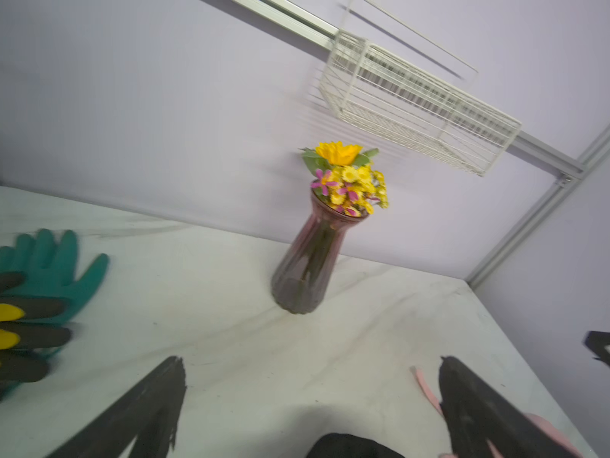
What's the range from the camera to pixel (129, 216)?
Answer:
The z-distance from the camera to pixel (129, 216) is 511 millimeters.
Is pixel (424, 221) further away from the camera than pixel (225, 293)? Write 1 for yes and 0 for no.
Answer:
1
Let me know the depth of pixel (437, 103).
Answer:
From the viewpoint of this photo, pixel (437, 103) is 435 millimeters away.
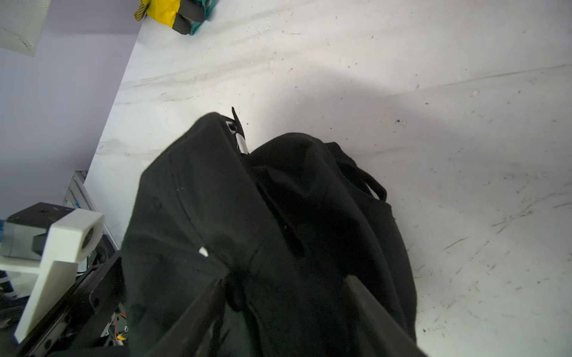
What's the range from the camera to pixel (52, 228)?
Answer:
The z-distance from the camera to pixel (52, 228) is 152 millimeters.
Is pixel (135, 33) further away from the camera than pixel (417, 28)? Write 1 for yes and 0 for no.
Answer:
1
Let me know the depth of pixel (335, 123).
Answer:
From the viewpoint of this photo, pixel (335, 123) is 218 millimeters away.
